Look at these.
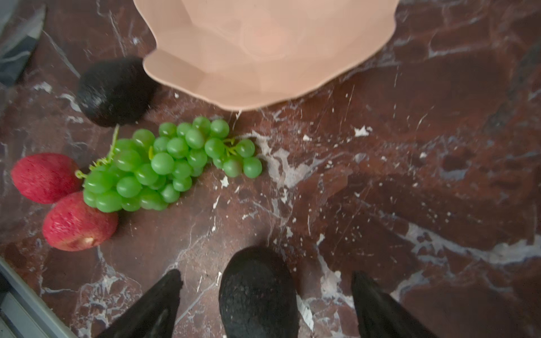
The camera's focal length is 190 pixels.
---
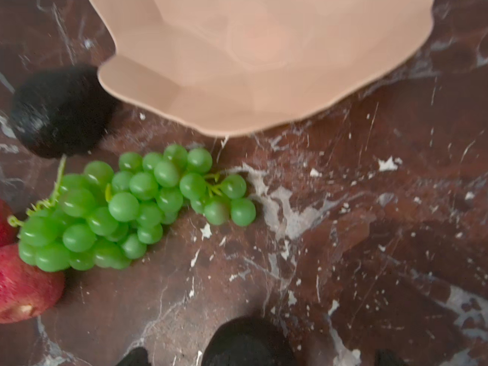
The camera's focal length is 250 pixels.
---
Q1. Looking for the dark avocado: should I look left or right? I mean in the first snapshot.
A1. Left.

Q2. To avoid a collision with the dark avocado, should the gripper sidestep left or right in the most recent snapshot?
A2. Right.

